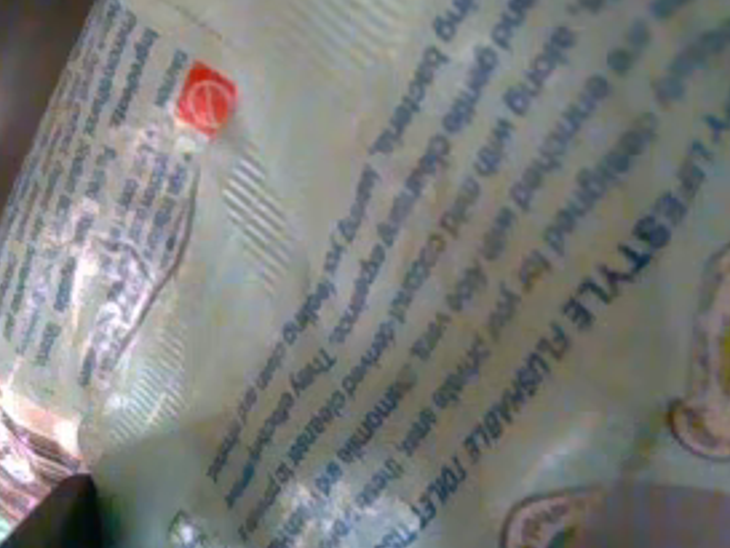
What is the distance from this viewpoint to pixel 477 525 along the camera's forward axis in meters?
0.066

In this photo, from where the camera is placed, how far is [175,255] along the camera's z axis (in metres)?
0.074

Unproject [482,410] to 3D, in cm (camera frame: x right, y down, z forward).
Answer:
(0.8, 0.9, 6.3)

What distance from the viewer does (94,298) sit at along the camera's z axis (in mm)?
79

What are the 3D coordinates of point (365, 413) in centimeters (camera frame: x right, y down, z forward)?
(0.0, 1.0, 6.7)

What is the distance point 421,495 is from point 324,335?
14 millimetres

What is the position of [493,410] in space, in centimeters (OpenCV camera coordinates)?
(0.9, 0.9, 6.3)

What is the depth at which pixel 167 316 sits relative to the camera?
0.075 m

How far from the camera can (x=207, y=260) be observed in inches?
2.85

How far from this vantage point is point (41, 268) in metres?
0.083

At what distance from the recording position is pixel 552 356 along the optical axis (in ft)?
0.197

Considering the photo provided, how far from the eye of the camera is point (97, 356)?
0.266 ft

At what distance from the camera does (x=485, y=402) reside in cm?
6.3

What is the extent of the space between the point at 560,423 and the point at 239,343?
0.085ft
